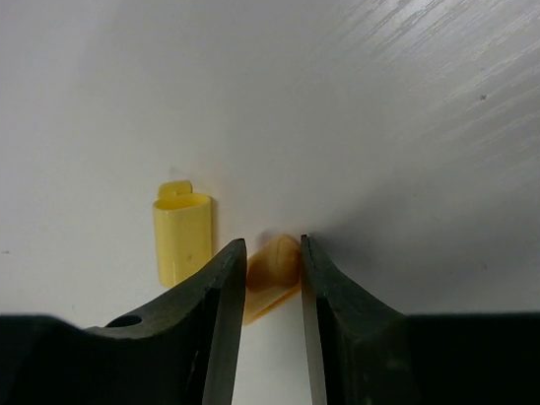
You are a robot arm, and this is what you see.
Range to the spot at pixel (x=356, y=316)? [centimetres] 7.5 centimetres.
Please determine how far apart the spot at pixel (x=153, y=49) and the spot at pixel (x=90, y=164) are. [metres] 0.075 metres.
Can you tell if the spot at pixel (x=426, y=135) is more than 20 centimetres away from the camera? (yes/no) No.
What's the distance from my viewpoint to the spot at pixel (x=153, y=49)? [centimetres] 16.0 centimetres.
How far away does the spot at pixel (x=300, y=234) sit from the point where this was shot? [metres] 0.154 metres.
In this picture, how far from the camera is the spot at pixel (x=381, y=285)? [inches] 5.7 inches.
